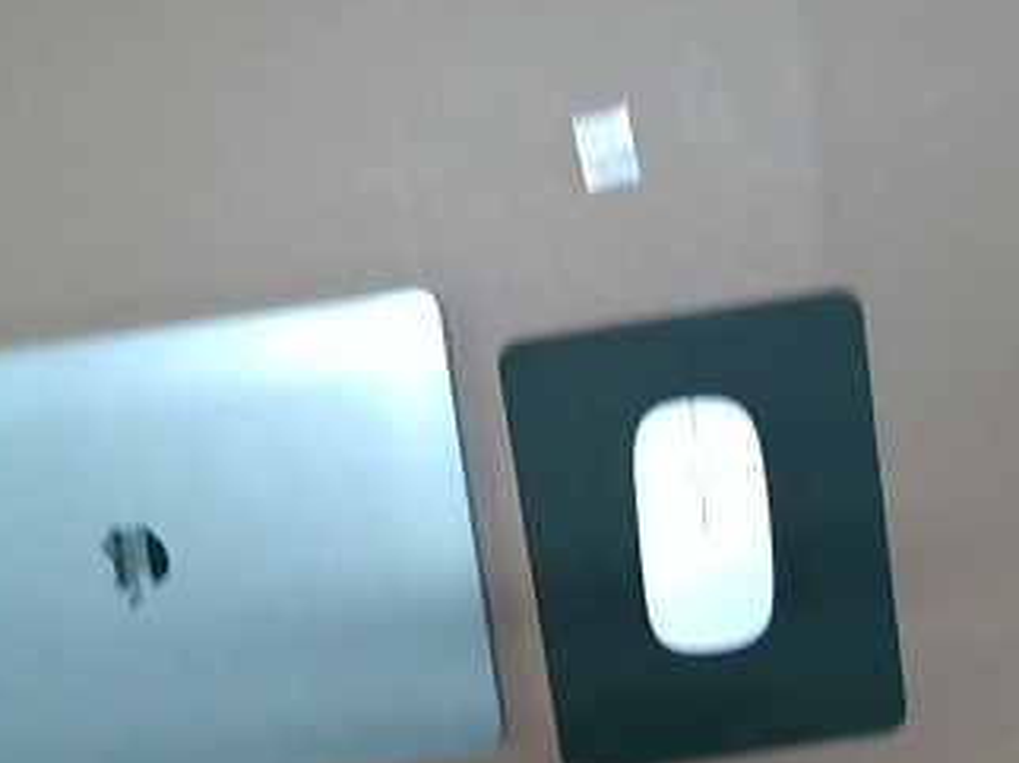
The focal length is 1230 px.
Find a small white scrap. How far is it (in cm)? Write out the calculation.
Position in the image: (606, 150)
Opposite edges: (598, 113), (615, 187)
Span in the image = sqrt((615 - 598)^2 + (187 - 113)^2) = 76 px
Physical span ≈ 3.2 cm
Depth = focal length * physical span / span in the image = 1230 * 3.2 / 76 = 51.8 cm
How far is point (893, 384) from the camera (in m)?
0.545
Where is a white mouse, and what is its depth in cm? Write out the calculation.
Position in the image: (697, 460)
Opposite edges: (694, 396), (713, 652)
Span in the image = sqrt((713 - 694)^2 + (652 - 396)^2) = 257 px
Physical span ≈ 11.7 cm
Depth = focal length * physical span / span in the image = 1230 * 11.7 / 257 = 56.0 cm
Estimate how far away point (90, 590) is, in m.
0.556
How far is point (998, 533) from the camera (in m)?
0.555
